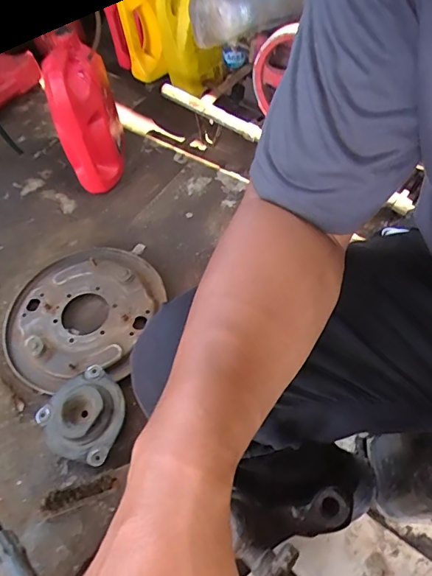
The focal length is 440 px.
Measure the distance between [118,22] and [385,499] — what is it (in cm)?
112.5

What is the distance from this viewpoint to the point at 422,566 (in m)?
0.598

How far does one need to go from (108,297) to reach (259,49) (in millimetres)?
524

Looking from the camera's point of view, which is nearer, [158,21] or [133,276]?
[133,276]

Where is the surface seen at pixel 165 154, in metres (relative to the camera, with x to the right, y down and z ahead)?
(-0.118, -0.314, 1.025)

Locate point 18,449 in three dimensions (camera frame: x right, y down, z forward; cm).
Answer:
(-32.0, 26.2, 70.8)

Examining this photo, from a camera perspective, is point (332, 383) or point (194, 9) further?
point (194, 9)

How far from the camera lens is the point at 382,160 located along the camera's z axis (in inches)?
10.58

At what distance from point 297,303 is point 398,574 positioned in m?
0.539

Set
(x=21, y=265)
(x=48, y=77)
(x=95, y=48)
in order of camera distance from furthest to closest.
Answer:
(x=21, y=265), (x=95, y=48), (x=48, y=77)

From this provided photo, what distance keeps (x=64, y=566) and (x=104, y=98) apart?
0.829 metres

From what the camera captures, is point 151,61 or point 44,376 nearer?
point 44,376

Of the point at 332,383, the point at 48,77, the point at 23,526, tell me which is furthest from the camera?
the point at 48,77

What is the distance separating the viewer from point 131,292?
0.824m

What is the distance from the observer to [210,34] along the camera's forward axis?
0.826 meters

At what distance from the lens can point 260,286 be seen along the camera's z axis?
258 mm

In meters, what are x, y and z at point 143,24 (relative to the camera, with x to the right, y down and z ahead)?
(-0.171, -0.622, 1.031)

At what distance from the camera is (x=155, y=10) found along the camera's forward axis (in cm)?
98.4

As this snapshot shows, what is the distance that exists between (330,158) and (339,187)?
20 mm

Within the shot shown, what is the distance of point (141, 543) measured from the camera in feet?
0.575

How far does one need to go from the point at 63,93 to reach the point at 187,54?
1.232 ft

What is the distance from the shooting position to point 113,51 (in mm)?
1046

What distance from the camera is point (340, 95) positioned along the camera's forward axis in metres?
0.255
